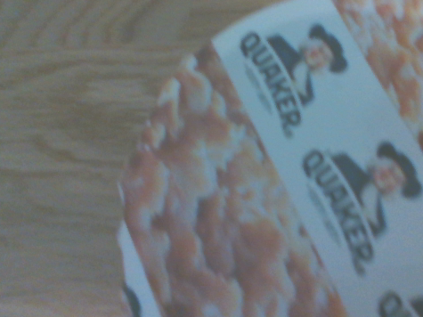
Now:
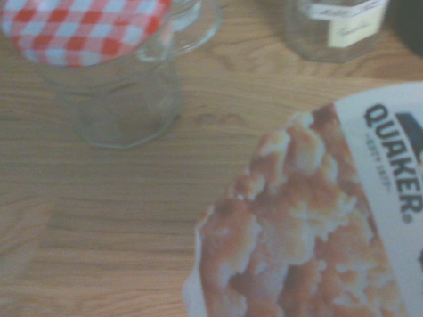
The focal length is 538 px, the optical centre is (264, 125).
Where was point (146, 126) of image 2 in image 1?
out of view
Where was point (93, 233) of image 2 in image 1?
out of view
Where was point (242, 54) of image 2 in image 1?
out of view
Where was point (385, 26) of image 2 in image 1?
out of view
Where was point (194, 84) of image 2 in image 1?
out of view
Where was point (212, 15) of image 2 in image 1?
out of view
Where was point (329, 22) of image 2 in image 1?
out of view
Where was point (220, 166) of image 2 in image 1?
out of view
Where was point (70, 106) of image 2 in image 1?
out of view
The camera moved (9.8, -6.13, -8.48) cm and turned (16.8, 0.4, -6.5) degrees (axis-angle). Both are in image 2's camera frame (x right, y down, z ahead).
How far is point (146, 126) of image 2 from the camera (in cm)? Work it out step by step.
In image 1: out of view, so can't triangulate
Estimated depth ≈ 34.7 cm
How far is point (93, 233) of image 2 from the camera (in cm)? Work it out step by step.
In image 1: out of view, so can't triangulate
Estimated depth ≈ 32.5 cm
